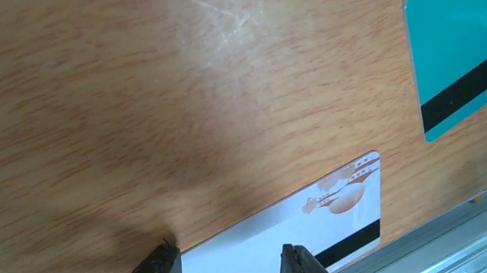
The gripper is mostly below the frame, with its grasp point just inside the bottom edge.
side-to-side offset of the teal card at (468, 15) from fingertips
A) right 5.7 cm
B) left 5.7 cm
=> A
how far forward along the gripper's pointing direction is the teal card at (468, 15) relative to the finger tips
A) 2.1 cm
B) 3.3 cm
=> A
